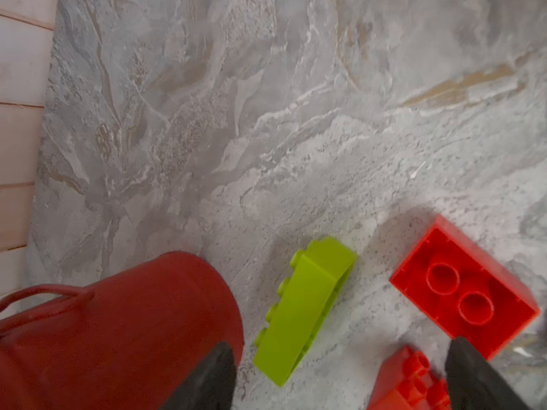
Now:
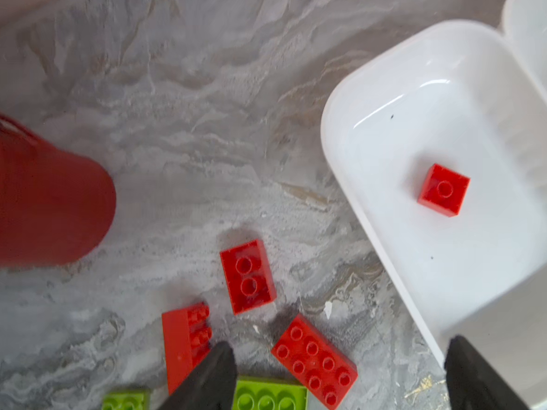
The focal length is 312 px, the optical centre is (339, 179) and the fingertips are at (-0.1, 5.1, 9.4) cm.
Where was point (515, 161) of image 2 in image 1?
out of view
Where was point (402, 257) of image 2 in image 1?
out of view
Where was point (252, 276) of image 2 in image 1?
[471, 288]
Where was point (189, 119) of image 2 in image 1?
[225, 120]
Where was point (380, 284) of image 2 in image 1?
out of view
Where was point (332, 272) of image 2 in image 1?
out of view
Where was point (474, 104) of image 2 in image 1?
out of view
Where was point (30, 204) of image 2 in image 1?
[106, 387]
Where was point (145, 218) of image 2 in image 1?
[267, 282]
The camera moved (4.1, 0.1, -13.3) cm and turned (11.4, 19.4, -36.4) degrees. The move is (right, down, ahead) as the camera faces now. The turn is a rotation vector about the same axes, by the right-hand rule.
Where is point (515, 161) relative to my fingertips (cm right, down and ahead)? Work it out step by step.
Match in image 1: out of view, so can't triangulate
Depth by eye: about 28.0 cm
Right of the camera: about 15.9 cm
Down from the camera: about -1.5 cm
Offset = (right, down, depth) - fingertips = (15.9, -1.5, 28.0) - (-0.1, 5.1, 9.4) = (16.0, -6.6, 18.6) cm
Is that point where the fingertips would close? no
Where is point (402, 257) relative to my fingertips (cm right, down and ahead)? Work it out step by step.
Match in image 1: out of view, so can't triangulate
Depth by eye: about 26.8 cm
Right of the camera: about 5.4 cm
Down from the camera: about 6.3 cm
Offset = (right, down, depth) - fingertips = (5.4, 6.3, 26.8) - (-0.1, 5.1, 9.4) = (5.5, 1.2, 17.4) cm
Is that point where the fingertips would close? no
